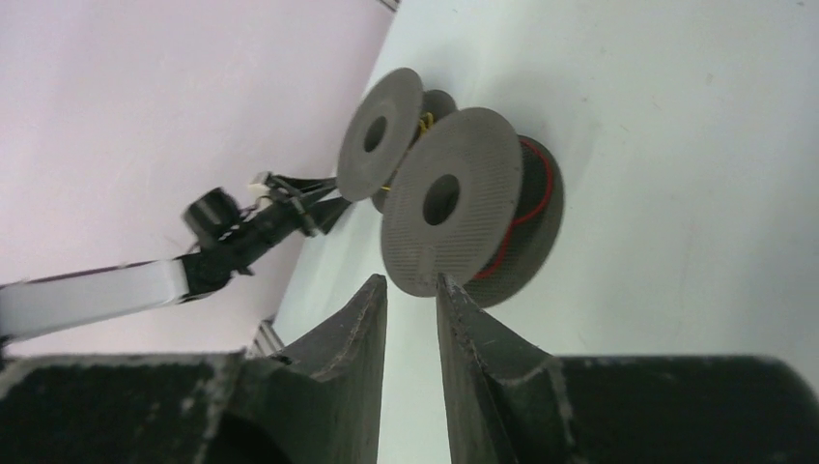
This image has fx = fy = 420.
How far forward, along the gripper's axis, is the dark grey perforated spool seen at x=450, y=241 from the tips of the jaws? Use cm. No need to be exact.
Approximately 16 cm.
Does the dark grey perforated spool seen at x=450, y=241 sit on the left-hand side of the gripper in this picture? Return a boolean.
False
